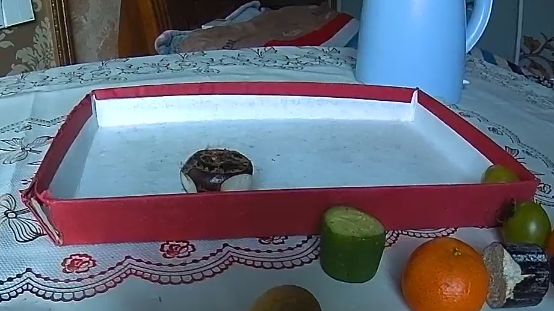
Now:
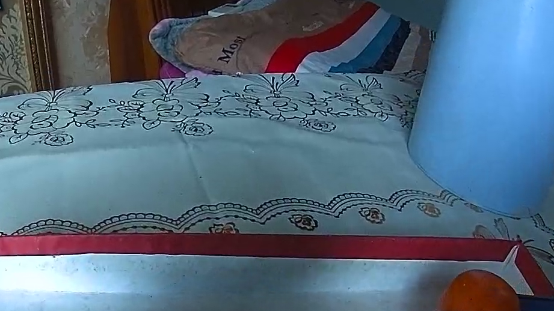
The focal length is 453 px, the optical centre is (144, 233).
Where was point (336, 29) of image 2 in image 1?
[313, 34]
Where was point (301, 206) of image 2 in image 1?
hidden
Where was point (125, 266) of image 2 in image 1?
[183, 103]
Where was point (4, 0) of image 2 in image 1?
[37, 13]
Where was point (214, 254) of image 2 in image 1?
[232, 93]
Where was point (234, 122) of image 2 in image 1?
[233, 67]
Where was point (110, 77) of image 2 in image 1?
hidden
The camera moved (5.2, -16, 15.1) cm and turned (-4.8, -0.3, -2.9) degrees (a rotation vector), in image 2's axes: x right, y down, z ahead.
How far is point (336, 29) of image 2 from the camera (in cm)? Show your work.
In image 1: (313, 34)
Lens distortion: too large to triangulate
Depth ~ 116.8 cm
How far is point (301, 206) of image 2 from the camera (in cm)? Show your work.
In image 1: hidden, so can't triangulate
Depth ~ 29.2 cm
